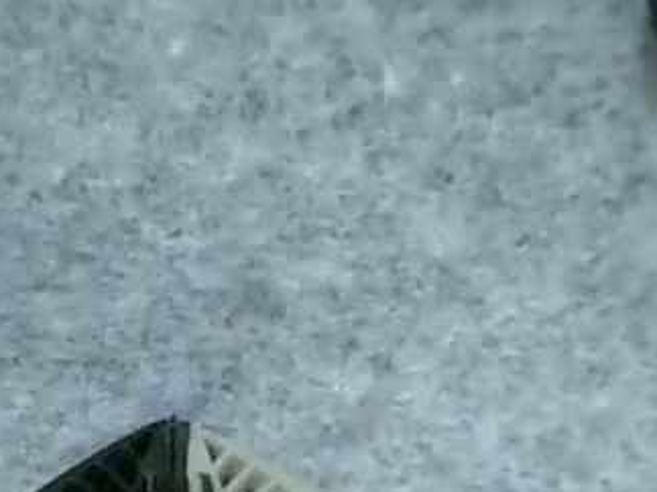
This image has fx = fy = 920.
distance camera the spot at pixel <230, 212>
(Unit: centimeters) 11.6 centimeters
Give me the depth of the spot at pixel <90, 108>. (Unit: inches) 4.3 inches
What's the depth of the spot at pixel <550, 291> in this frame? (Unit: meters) 0.125 meters
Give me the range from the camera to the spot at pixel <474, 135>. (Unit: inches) 4.6 inches
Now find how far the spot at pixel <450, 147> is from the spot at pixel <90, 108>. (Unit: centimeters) 4.4 centimeters
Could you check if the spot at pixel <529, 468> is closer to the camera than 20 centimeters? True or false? true
